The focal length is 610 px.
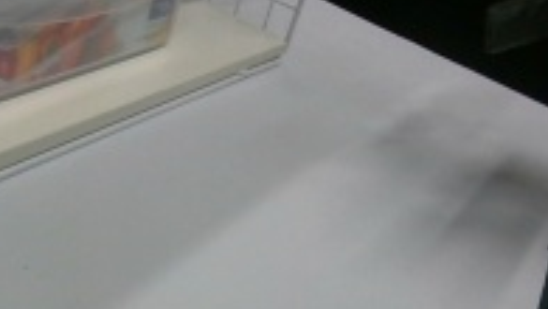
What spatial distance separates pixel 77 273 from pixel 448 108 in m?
0.339

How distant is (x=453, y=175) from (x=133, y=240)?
220mm

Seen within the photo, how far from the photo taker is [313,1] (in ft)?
2.010

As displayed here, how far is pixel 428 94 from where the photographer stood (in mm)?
495

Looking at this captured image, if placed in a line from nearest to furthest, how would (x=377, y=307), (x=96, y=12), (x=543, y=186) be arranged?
1. (x=377, y=307)
2. (x=96, y=12)
3. (x=543, y=186)

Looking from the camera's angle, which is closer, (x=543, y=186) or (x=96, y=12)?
(x=96, y=12)

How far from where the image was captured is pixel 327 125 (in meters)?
0.398

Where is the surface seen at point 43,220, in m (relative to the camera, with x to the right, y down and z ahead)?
(-0.097, 0.027, 0.244)

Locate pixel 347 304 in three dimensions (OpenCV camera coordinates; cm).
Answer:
(3.0, 6.4, 26.1)

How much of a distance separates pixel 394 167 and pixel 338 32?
0.686 feet

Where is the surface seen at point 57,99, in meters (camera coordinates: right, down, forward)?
(-0.109, -0.028, 0.299)

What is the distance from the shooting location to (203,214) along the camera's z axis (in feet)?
0.923

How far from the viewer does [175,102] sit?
0.357m

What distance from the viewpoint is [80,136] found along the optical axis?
295 millimetres

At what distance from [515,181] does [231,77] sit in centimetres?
19.1

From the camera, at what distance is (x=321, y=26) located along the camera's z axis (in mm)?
556

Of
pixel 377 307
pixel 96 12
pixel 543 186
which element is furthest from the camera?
pixel 543 186

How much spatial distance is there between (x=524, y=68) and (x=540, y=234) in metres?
0.262

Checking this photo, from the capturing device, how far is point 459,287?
29.7cm

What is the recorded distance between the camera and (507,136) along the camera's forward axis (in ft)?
1.539

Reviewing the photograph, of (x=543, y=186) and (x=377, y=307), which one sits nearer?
(x=377, y=307)

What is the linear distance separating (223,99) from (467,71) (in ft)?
0.899
